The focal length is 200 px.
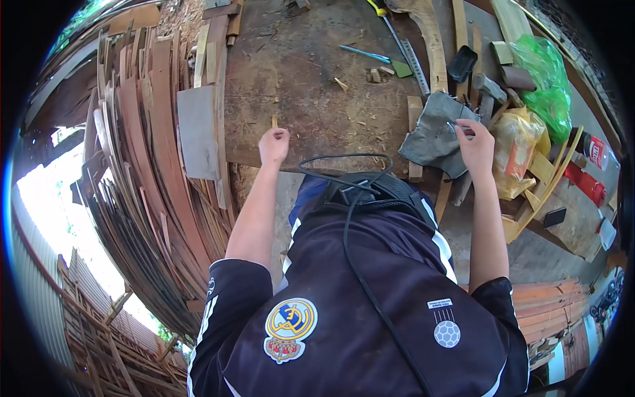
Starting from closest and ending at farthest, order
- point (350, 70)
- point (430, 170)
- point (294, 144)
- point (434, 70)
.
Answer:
point (434, 70), point (350, 70), point (430, 170), point (294, 144)

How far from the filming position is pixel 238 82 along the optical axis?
528 mm

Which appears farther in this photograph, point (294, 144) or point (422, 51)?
point (294, 144)

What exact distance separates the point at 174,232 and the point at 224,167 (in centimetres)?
176.0

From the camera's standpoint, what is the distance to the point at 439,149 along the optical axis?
0.456 m

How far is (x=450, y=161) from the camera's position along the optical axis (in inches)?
18.24

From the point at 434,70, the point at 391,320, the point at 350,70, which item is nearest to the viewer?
the point at 391,320

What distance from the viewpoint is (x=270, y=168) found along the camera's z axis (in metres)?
0.460

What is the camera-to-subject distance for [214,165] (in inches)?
22.58

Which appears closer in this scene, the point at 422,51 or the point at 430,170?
the point at 422,51

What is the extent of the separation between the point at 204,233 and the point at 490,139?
2354 millimetres

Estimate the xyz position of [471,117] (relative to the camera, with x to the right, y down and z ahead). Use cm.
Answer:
(37.9, -22.2, 37.3)

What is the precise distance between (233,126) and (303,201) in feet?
1.184

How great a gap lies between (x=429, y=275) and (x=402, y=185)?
0.208 m

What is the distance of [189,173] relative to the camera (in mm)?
613

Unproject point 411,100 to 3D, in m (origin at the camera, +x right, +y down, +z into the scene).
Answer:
(0.233, -0.270, 0.439)

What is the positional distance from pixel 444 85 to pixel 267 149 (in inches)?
18.57

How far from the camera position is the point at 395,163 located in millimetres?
552

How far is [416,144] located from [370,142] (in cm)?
13.1

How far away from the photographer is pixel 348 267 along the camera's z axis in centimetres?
24.9

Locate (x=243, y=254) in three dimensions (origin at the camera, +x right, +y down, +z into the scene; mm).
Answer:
(-139, 89, 336)

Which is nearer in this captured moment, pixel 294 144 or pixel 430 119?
pixel 430 119

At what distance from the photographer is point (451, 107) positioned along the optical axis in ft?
1.256
